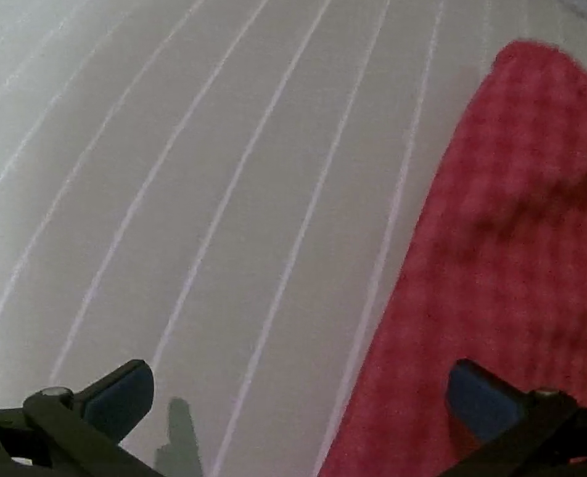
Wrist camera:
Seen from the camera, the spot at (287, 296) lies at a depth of 17.2 cm.
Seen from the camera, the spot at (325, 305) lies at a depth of 17.2 cm.
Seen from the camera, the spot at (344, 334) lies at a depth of 16.8 cm.
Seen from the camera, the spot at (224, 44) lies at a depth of 22.6 cm.
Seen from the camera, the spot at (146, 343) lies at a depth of 15.9 cm.
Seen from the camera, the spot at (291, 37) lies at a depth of 23.3 cm.
